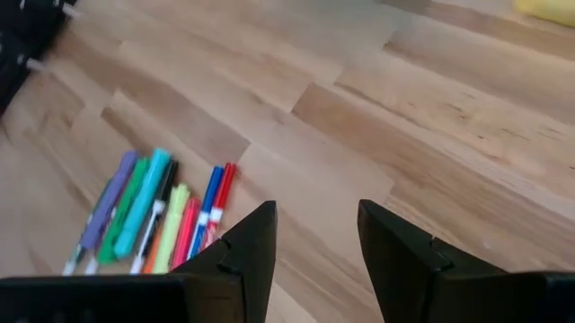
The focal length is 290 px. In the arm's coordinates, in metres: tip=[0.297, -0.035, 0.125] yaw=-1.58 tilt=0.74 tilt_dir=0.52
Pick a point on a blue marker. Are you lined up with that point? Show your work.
Blue marker: pixel (218, 170)
Where the gripper would land, going straight down: (379, 226)
Error right in the picture ≈ -0.150 m
Error up in the picture ≈ 0.057 m
Picture right, in the arm's axes = (cos(yaw), sin(yaw)) = (cos(-1.58), sin(-1.58)) = (-0.009, -1.000)
Picture up, in the arm's axes = (-sin(yaw), cos(yaw)) = (1.000, -0.009)
Move = error right × picture right + error up × picture up = -0.150 × (-0.009, -1.000) + 0.057 × (1.000, -0.009) = (0.058, 0.149) m
Target = tip + move = (0.297, -0.035) + (0.058, 0.149) = (0.355, 0.114) m
Length of the move = √(0.058² + 0.149²) = 0.160 m
Lined up (within 0.02 m)? 0.160 ≥ 0.02, so no
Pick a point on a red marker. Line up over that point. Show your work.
Red marker: pixel (216, 212)
Where the gripper would land, going straight down: (379, 226)
Error right in the picture ≈ -0.150 m
Error up in the picture ≈ 0.016 m
Picture right, in the arm's axes = (cos(yaw), sin(yaw)) = (cos(-1.58), sin(-1.58)) = (-0.009, -1.000)
Picture up, in the arm's axes = (-sin(yaw), cos(yaw)) = (1.000, -0.009)
Move = error right × picture right + error up × picture up = -0.150 × (-0.009, -1.000) + 0.016 × (1.000, -0.009) = (0.017, 0.150) m
Target = tip + move = (0.297, -0.035) + (0.017, 0.150) = (0.314, 0.115) m
Length of the move = √(0.017² + 0.150²) = 0.151 m
Already lined up (within 0.02 m)? 0.151 ≥ 0.02, so no
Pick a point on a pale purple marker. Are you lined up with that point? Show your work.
Pale purple marker: pixel (94, 230)
Where the gripper would land, going straight down: (379, 226)
Error right in the picture ≈ -0.314 m
Error up in the picture ≈ -0.001 m
Picture right, in the arm's axes = (cos(yaw), sin(yaw)) = (cos(-1.58), sin(-1.58)) = (-0.009, -1.000)
Picture up, in the arm's axes = (-sin(yaw), cos(yaw)) = (1.000, -0.009)
Move = error right × picture right + error up × picture up = -0.314 × (-0.009, -1.000) + (-0.001) × (1.000, -0.009) = (0.002, 0.314) m
Target = tip + move = (0.297, -0.035) + (0.002, 0.314) = (0.299, 0.279) m
Length of the move = √(0.002² + 0.314²) = 0.314 m
Lined up (within 0.02 m)? 0.314 ≥ 0.02, so no
